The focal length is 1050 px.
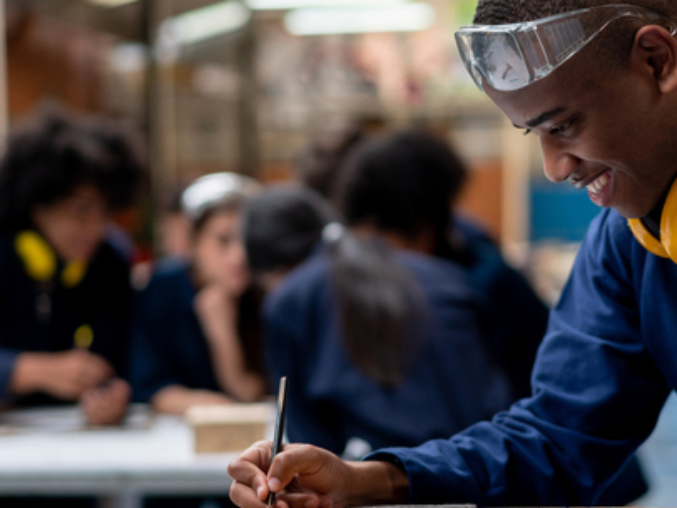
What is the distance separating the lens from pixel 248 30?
1048cm

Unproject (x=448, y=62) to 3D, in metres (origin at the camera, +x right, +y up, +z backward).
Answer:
(1.11, 1.92, -10.48)

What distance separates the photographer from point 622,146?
43.0 inches

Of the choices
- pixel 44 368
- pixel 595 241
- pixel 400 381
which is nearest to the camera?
pixel 595 241

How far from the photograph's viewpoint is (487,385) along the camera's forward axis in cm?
226

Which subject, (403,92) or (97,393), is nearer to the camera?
(97,393)

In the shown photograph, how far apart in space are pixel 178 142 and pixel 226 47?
1071 mm

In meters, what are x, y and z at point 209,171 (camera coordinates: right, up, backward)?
(-1.28, 0.83, -10.69)

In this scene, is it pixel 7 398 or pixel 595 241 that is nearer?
pixel 595 241

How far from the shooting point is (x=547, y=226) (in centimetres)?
1149

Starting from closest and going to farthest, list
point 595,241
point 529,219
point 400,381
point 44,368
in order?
1. point 595,241
2. point 400,381
3. point 44,368
4. point 529,219

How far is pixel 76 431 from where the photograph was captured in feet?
9.48

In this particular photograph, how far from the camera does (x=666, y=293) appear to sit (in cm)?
123

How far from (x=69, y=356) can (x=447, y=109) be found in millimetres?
8883

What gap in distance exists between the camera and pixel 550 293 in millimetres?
8085

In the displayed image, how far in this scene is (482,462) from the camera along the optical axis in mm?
1260

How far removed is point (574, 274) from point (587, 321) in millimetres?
83

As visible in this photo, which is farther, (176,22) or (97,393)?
(176,22)

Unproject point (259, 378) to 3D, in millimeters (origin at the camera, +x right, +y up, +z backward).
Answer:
(-233, -373, -3179)

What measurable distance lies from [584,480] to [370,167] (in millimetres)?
1254

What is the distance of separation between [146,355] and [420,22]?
7.60 metres

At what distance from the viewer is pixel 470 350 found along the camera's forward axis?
7.40 feet

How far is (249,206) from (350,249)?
21.2 inches
